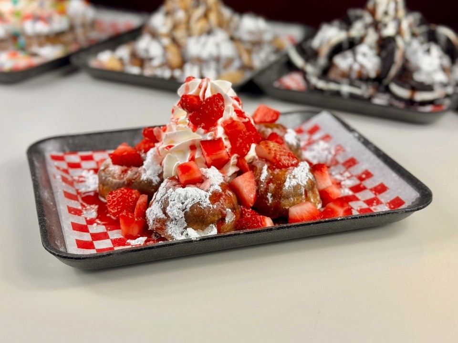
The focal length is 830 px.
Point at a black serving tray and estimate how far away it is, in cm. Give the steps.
Position in the image: (204, 243)
Endpoints: (36, 203), (425, 206)
Span in pixels = √((425 − 36)² + (206 − 203)²) = 389 px
Physical span ≈ 20.8 cm
Depth = focal length × physical span / span in pixels = 830 × 20.8 / 389 = 44.4 cm
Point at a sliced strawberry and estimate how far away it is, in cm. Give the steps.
Position in the image: (276, 154)
Endpoints: (256, 145), (297, 164)
Span in pixels = √((297 − 256)² + (164 − 145)²) = 45 px
Physical span ≈ 2.6 cm
Depth = focal length × physical span / span in pixels = 830 × 2.6 / 45 = 48.0 cm
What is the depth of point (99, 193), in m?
0.487
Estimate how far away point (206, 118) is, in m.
0.461
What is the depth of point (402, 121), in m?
0.632
